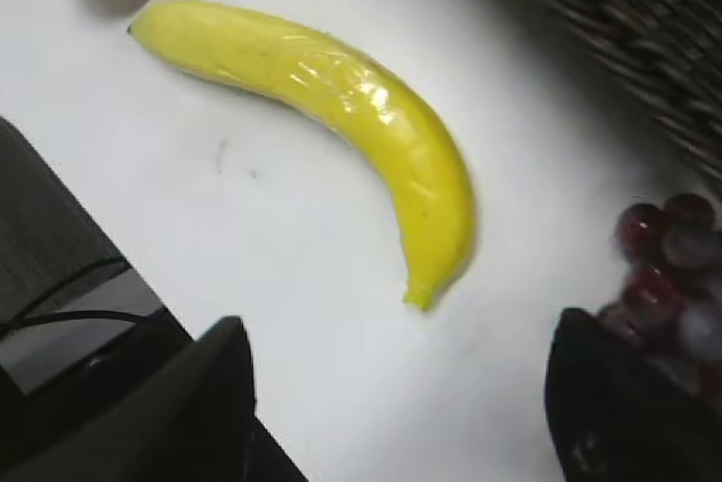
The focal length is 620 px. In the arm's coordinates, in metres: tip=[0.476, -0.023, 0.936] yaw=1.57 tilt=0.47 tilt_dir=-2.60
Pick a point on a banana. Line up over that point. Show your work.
Banana: at (355, 93)
Where the gripper would land: (483, 285)
Offset right in the image ≈ -0.046 m
Offset up in the image ≈ 0.078 m
Image right, in the arm's axes = (cos(yaw), sin(yaw)) = (cos(1.57), sin(1.57)) = (0.001, 1.000)
Image up, in the arm's axes = (-sin(yaw), cos(yaw)) = (-1.000, 0.001)
Move = offset right * image right + offset up * image up = -0.046 * (0.001, 1.000) + 0.078 * (-1.000, 0.001) = (-0.078, -0.046) m
Target = tip + move = (0.476, -0.023) + (-0.078, -0.046) = (0.398, -0.069) m
Distance to move = sqrt((-0.078)^2 + (-0.046)^2) = 0.091 m
Lined up before moving (within 0.02 m)? 0.091 >= 0.02, so no
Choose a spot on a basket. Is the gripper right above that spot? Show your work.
Basket: at (709, 56)
Where the gripper would land: (483, 285)
Offset right in the image ≈ 0.086 m
Offset up in the image ≈ 0.090 m
Image right, in the arm's axes = (cos(yaw), sin(yaw)) = (cos(1.57), sin(1.57)) = (0.001, 1.000)
Image up, in the arm's axes = (-sin(yaw), cos(yaw)) = (-1.000, 0.001)
Move = offset right * image right + offset up * image up = 0.086 * (0.001, 1.000) + 0.090 * (-1.000, 0.001) = (-0.090, 0.086) m
Target = tip + move = (0.476, -0.023) + (-0.090, 0.086) = (0.386, 0.063) m
Distance to move = sqrt((-0.090)^2 + 0.086^2) = 0.124 m
Lined up (within 0.02 m)? 0.124 >= 0.02, so no
